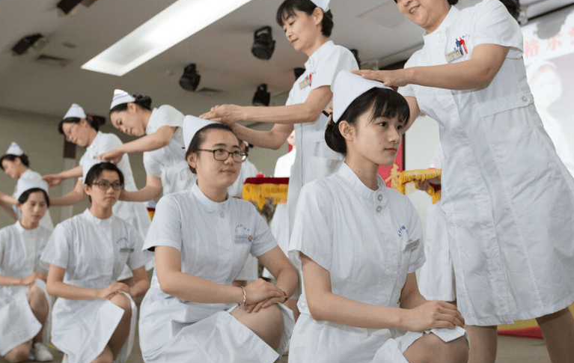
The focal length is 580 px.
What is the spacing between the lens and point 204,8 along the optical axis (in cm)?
593

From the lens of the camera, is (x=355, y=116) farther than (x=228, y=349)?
No

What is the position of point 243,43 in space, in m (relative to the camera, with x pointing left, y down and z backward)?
(0.48, -1.53, -6.43)

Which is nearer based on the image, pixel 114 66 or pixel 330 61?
pixel 330 61

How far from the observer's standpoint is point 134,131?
3454 millimetres

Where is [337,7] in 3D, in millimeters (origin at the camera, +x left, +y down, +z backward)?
(-479, -1640, -5404)

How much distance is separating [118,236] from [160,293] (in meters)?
1.15

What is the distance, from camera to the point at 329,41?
2.38m

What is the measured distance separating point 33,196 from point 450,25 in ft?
10.1

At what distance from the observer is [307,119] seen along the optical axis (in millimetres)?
2157

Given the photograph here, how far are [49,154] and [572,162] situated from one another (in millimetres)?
8420

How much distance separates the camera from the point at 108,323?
2.58 metres

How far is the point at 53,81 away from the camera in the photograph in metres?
7.96

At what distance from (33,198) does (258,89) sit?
4.34 meters

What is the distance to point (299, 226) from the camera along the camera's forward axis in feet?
4.23

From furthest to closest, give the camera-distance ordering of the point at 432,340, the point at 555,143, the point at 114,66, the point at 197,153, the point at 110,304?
the point at 114,66 > the point at 555,143 > the point at 110,304 > the point at 197,153 > the point at 432,340

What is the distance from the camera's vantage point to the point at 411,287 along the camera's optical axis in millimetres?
1479

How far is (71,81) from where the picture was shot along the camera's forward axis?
792cm

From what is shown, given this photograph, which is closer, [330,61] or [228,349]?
[228,349]

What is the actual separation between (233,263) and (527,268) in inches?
36.4

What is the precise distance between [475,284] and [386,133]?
63 cm

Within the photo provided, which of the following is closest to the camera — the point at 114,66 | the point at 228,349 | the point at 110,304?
the point at 228,349

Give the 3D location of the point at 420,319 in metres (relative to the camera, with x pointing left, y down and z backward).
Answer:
(-0.27, 0.28, -1.18)
